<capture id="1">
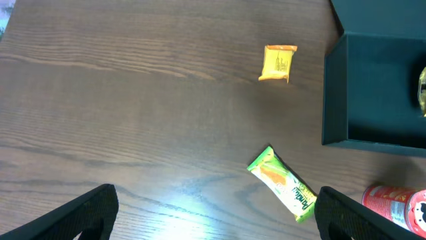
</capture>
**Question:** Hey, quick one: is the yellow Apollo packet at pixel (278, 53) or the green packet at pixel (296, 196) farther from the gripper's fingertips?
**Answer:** yellow Apollo packet

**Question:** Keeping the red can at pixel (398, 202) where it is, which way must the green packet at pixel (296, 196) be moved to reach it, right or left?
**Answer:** right

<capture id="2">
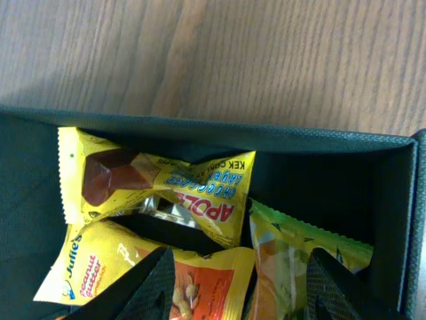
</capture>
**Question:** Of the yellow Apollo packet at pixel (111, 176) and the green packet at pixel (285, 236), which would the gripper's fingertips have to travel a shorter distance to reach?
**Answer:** green packet

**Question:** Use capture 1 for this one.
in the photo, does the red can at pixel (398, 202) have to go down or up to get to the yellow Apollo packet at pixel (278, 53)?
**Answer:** up

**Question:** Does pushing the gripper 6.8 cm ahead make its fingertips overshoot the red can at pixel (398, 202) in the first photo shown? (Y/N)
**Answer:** N.

